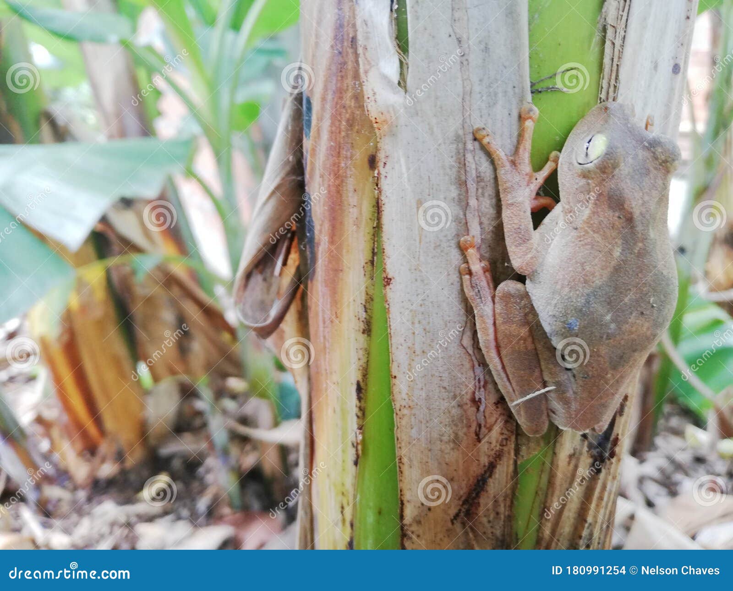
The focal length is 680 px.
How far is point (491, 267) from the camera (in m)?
0.15
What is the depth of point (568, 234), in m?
0.16
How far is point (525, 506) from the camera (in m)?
0.16
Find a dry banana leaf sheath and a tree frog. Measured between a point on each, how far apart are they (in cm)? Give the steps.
Dry banana leaf sheath: at (274, 232), depth ≈ 18.5 cm
Tree frog: at (577, 269), depth ≈ 15.8 cm
Offset across the image ≈ 7.5 cm
Depth offset = 18.5 - 15.8 = 2.7 cm
Distance = √(offset across the image² + depth offset²) = √(7.5² + 2.7²) = 8.0 cm
